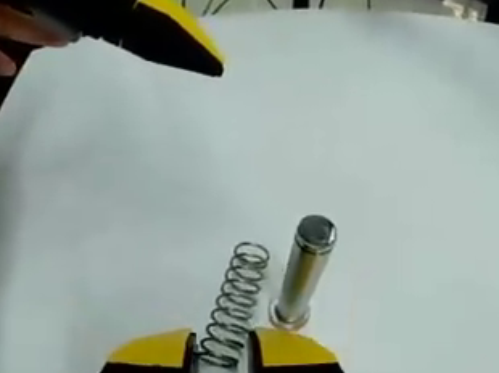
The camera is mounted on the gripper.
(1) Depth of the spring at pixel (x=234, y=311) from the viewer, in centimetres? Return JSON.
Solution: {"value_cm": 13.1}
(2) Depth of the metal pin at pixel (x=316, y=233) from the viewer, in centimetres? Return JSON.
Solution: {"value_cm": 8.7}
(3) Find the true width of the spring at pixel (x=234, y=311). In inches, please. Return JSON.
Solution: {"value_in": 0.7}
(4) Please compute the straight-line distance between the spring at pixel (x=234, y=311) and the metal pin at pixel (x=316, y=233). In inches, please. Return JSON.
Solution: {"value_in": 2.4}
